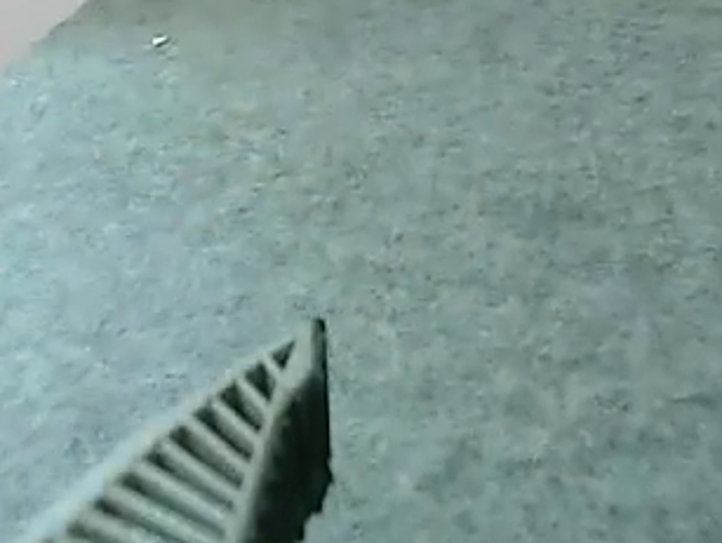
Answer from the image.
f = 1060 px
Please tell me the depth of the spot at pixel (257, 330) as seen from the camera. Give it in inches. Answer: 12.8 in or so.
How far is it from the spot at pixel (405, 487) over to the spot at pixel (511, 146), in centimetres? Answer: Approximately 14.1 cm.
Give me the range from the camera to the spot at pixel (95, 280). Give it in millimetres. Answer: 366 mm, roughly.
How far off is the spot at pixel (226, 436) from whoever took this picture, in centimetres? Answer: Around 10.6 cm.
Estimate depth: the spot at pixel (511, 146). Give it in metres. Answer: 0.362 m from the camera.
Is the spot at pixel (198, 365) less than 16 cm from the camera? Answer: no
